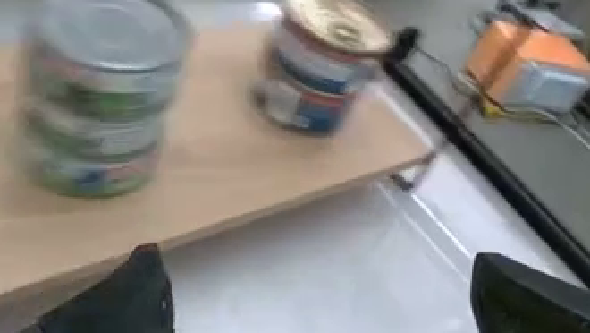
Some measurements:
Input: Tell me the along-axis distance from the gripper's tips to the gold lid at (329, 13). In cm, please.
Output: 33.6 cm forward.
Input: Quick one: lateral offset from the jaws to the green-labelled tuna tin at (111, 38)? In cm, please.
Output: Just about 9.5 cm to the left.
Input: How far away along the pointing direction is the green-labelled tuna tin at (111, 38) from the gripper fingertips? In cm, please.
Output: The green-labelled tuna tin at (111, 38): 19.3 cm.
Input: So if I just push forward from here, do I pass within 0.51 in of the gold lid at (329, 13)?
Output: no
